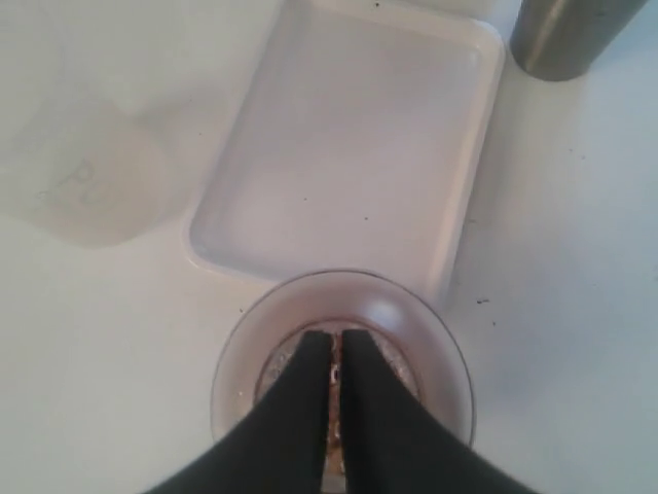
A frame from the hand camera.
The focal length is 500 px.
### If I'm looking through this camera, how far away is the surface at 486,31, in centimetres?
That's 38 cm.

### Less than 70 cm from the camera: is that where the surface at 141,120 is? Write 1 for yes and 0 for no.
1

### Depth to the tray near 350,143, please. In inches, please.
It's 14 in away.

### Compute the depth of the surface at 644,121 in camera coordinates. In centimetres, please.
Depth: 36 cm.

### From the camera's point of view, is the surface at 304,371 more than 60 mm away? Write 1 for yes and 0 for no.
1

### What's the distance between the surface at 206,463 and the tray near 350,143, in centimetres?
Looks like 31 cm.

